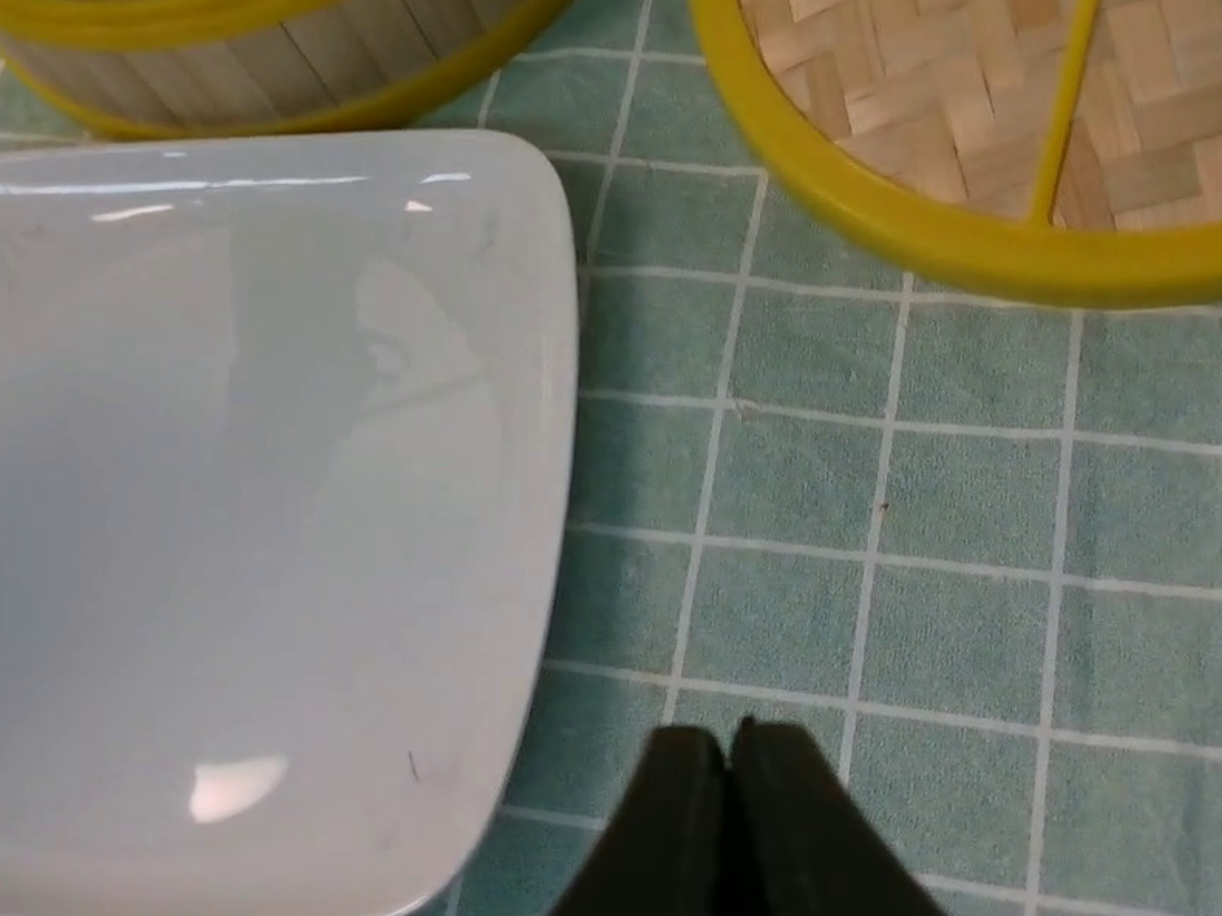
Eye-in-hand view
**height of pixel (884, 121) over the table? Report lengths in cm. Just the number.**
1.8

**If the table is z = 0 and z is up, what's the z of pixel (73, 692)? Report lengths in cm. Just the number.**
0.0

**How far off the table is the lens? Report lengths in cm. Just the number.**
35.7

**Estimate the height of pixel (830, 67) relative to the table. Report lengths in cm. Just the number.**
1.8

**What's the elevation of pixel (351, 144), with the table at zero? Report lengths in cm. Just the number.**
1.8

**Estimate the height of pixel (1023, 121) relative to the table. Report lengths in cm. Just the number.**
2.2

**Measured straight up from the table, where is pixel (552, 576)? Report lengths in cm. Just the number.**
1.6

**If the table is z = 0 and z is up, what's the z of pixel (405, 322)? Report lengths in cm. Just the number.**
0.0

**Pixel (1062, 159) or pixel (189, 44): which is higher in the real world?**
pixel (189, 44)

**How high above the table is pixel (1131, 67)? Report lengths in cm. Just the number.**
2.6

